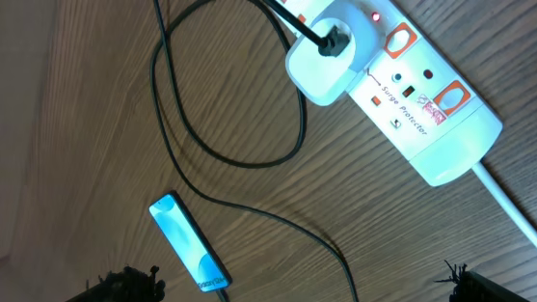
how far till the fingertips are even with the phone at <176, 223> 30.5 centimetres
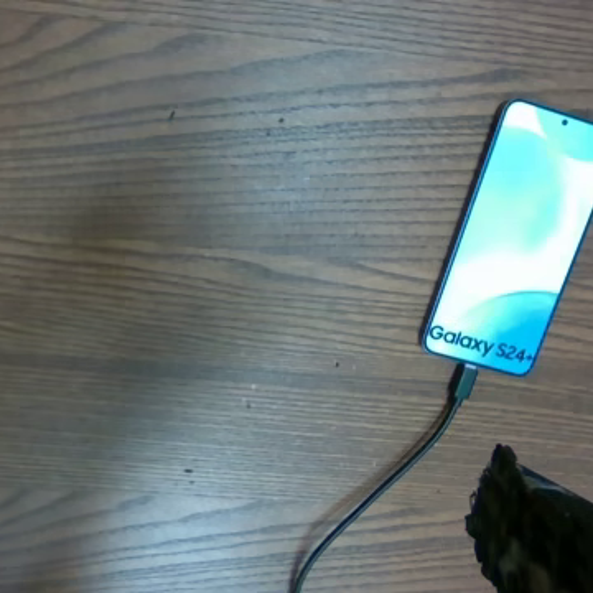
how far till the fingertips are even with the phone at <550, 154> 24.7 centimetres
